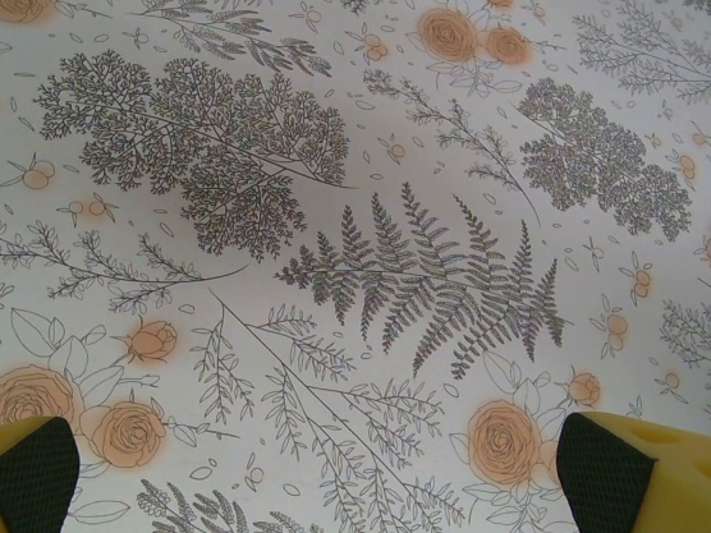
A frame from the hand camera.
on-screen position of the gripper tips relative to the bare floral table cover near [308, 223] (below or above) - below
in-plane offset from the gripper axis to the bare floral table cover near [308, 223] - 0.1 centimeters left / 2.3 centimeters down
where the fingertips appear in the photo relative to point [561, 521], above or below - above
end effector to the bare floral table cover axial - 16.5 centimeters
